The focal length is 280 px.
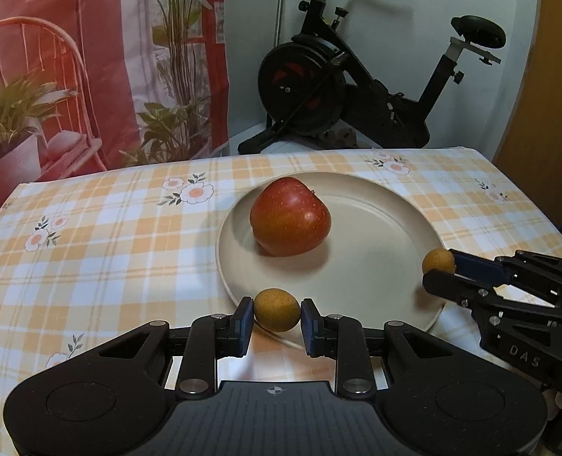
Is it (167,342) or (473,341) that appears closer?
(167,342)

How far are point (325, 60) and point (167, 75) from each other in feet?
2.259

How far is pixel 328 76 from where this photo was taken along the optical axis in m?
1.047

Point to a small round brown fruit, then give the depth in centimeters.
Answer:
[278, 309], 14.1 centimeters

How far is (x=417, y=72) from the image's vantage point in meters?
1.040

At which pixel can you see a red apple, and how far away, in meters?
(291,216), 0.203 meters

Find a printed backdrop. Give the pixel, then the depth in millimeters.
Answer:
(96, 73), 420 millimeters

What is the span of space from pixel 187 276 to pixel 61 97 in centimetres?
48.1

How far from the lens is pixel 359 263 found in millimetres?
233

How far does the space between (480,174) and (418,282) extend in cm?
31.3

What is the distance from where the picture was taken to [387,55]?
3.541ft

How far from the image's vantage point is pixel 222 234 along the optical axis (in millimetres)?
223

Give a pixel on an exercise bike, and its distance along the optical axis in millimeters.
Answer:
(356,88), 1035 millimeters

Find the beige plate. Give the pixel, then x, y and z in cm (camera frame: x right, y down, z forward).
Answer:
(374, 255), at (8.5, 2.4, 24.1)

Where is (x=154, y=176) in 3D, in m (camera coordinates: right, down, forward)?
(-0.163, -0.068, 0.328)

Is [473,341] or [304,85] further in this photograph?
[304,85]

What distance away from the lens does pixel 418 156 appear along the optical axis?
0.401m

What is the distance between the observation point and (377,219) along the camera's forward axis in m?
0.271

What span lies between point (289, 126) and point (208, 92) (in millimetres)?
638

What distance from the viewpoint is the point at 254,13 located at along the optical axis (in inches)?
43.03

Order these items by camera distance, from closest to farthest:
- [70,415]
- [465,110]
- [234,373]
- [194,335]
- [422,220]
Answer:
[70,415] < [194,335] < [234,373] < [422,220] < [465,110]

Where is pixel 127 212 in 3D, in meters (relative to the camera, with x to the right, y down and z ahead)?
(-0.170, -0.019, 0.276)
